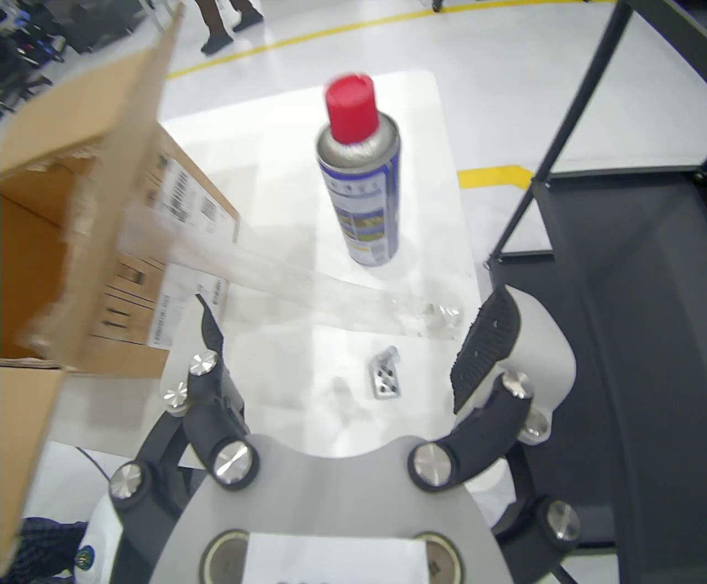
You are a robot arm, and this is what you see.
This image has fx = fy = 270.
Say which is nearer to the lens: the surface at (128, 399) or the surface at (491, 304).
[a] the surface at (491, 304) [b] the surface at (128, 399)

[a] the surface at (491, 304)

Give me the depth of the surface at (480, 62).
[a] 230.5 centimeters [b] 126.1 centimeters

[b] 126.1 centimeters

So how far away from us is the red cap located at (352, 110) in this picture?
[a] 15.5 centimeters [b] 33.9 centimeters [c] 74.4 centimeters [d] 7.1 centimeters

[a] 15.5 centimeters

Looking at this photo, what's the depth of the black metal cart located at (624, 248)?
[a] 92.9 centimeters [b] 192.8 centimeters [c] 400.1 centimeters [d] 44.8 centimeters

[d] 44.8 centimeters

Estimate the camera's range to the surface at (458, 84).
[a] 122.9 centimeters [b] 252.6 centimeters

[a] 122.9 centimeters

